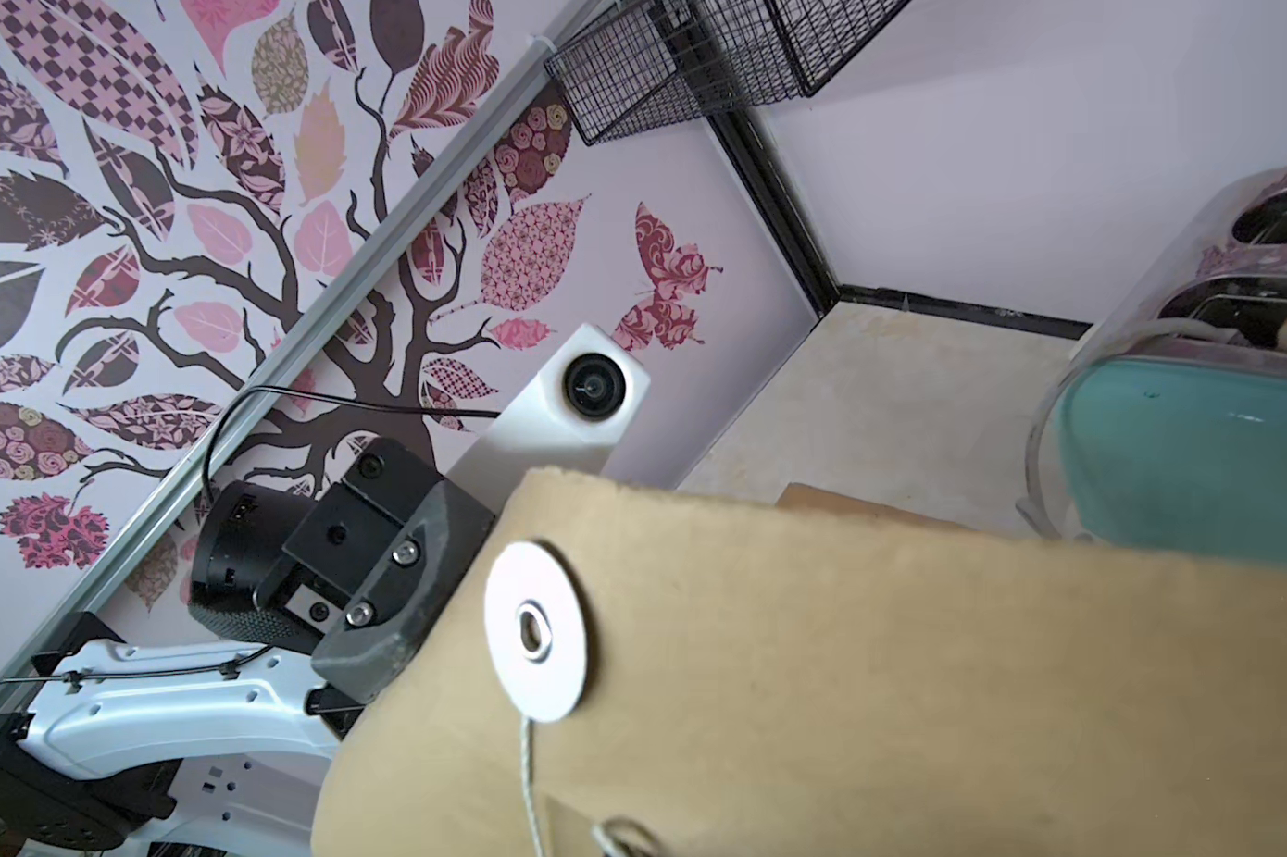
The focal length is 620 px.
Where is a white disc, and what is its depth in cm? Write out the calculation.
Location: (531, 600)
Endpoints: (520, 541), (550, 722)
Apparent size = √((550 − 520)² + (722 − 541)²) = 183 px
Real size ≈ 2.6 cm
Depth = focal length × real size ÷ apparent size = 620 × 2.6 ÷ 183 = 8.8 cm
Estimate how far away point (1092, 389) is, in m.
0.343
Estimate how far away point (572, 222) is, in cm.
74.2
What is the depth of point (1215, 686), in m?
0.046
